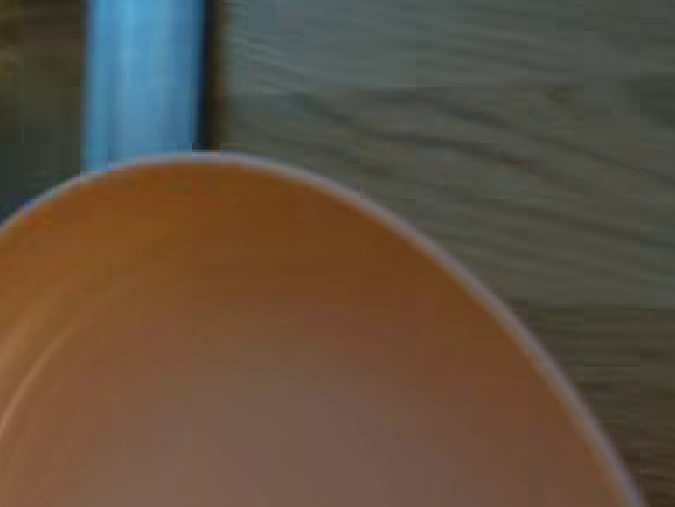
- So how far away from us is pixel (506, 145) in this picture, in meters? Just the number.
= 0.240
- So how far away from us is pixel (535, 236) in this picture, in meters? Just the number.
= 0.234
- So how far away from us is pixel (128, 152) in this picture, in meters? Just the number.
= 0.296
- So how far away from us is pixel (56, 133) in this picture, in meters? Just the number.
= 0.317
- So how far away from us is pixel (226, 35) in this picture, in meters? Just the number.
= 0.291
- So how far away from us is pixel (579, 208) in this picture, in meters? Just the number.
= 0.228
